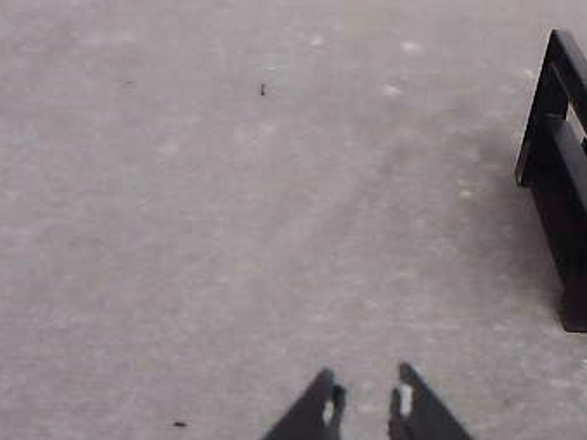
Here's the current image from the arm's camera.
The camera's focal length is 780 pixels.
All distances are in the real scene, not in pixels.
A straight line from pixel (497,371) to pixel (322,156) would be sixteen centimetres long.
A straight line from pixel (577,167) to pixel (307,116) would be seventeen centimetres long.
A straight line from pixel (189,28) to pixel (412,385) would be forty-six centimetres long.
The estimated depth of pixel (577,167) from the camera is thirty-two centimetres.
The distance between the lens and pixel (307,116) is forty-four centimetres.
Of pixel (189,28) and pixel (322,156), the shallower in depth is pixel (322,156).
